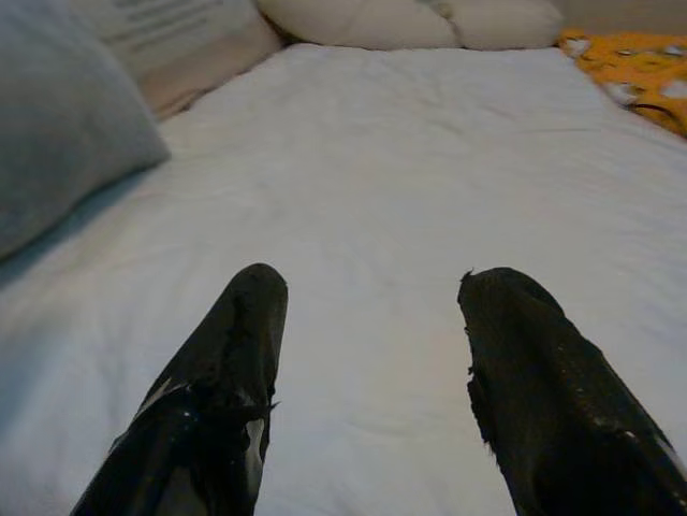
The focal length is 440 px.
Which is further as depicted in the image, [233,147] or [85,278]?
[233,147]

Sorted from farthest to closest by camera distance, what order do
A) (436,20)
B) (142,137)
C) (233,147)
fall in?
(436,20), (233,147), (142,137)

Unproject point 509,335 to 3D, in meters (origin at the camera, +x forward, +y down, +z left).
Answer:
(0.079, 0.015, -0.030)

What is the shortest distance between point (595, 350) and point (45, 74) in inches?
19.28

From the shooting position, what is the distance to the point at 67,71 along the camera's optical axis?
41.9 cm

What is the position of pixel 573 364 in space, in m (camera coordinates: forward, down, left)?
(0.064, 0.016, -0.034)

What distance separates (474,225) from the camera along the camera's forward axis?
1.501 feet

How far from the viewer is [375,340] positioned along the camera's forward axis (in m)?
0.34

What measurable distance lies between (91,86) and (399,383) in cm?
41.7

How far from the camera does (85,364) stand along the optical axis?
12.72 inches

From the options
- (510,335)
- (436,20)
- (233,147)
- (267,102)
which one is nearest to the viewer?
(510,335)

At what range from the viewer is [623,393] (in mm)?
60

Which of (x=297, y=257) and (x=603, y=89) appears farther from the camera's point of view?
(x=603, y=89)

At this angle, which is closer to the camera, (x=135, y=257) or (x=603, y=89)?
(x=135, y=257)

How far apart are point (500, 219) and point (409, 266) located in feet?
0.43

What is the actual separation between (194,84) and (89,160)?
1.462 feet

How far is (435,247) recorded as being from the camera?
428 mm

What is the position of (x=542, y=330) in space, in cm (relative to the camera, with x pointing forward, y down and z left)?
(7.2, 1.2, -3.3)

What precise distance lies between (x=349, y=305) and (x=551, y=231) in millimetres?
232

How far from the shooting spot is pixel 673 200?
0.48m

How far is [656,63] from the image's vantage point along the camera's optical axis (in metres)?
0.88

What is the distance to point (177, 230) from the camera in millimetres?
456

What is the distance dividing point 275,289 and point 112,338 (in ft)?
0.98
